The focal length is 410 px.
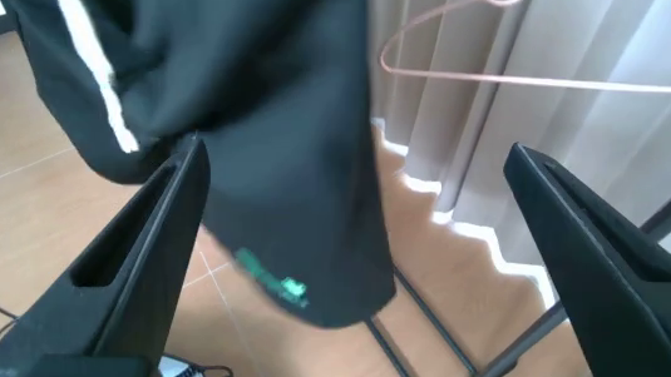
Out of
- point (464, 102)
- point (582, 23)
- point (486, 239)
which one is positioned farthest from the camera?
point (486, 239)

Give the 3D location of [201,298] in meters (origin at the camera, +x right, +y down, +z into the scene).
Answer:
(-0.428, 0.350, 1.272)

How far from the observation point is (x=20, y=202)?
1.510 meters

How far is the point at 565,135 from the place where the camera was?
930 mm

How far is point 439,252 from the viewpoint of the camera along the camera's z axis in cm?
137.4

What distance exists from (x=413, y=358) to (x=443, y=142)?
67.6 cm

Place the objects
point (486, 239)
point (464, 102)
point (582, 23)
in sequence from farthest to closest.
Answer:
point (486, 239), point (464, 102), point (582, 23)

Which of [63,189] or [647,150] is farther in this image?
[63,189]

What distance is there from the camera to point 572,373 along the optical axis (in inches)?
45.02

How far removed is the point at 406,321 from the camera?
1.231 meters

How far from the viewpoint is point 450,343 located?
1182mm

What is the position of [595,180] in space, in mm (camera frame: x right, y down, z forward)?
(601, -17, 940)

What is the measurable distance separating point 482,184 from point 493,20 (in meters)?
0.482

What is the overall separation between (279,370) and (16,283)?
93.5cm

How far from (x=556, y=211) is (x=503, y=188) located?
3.787 feet

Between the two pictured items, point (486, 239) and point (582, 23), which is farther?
point (486, 239)

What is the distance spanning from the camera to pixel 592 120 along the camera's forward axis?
33.16 inches

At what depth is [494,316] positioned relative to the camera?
1242 mm

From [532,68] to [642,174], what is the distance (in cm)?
31.7

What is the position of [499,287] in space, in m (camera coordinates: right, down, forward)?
(0.520, 0.316, 1.298)

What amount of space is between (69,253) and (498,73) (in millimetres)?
1465

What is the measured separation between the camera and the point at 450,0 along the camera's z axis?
100.6 cm
